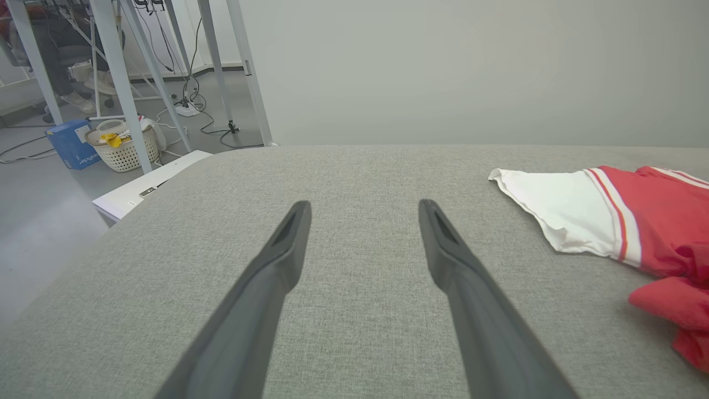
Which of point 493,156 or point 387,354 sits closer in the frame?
point 387,354

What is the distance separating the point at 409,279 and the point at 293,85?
1.719ft

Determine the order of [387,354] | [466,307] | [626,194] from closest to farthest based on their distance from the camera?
[466,307] < [387,354] < [626,194]

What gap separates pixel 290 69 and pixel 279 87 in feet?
0.17

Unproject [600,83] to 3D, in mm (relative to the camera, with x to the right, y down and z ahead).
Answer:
(472, -205, 496)

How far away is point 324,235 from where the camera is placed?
24.8cm

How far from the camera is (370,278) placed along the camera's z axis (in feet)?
0.68

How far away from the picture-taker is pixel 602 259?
20.6 centimetres

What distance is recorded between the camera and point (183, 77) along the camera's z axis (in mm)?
2088

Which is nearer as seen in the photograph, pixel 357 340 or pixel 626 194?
pixel 357 340

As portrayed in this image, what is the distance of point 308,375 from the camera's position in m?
0.16

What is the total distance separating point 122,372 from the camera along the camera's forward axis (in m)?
0.16

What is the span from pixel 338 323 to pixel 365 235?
0.267 ft

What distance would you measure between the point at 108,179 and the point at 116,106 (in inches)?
44.08

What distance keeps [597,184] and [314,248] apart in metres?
0.29

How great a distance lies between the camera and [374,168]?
0.34 m

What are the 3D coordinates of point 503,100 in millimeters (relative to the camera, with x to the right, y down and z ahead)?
(303, -183, 541)

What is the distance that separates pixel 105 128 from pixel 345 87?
112.4 cm

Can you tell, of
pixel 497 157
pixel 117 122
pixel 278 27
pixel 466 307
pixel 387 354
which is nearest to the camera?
pixel 466 307

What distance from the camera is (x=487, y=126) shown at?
1.891ft

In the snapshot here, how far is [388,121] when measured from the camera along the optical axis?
606 mm

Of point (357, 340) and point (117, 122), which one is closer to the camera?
point (357, 340)

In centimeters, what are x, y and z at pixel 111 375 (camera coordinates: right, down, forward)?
(-15.5, 11.8, 16.2)
